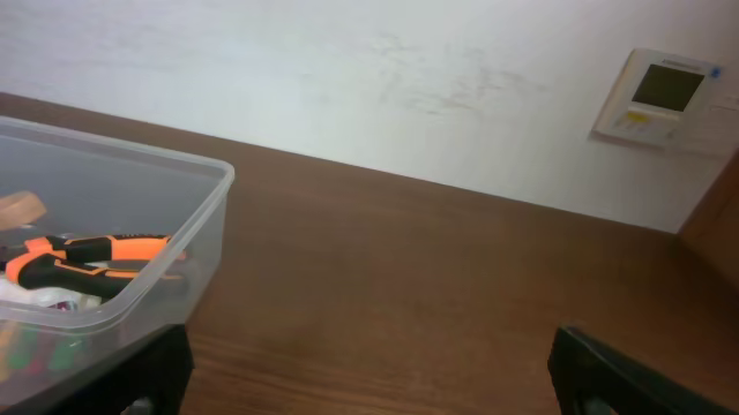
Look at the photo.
**Estimate the straight-line distance from the gripper tips to the orange pliers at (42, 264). Round it.**
About 10 in.

**tcp to the container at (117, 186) along the approach axis, how far
Round it.**
About 9 in.

**am i left of the container
(yes/no)**
No.

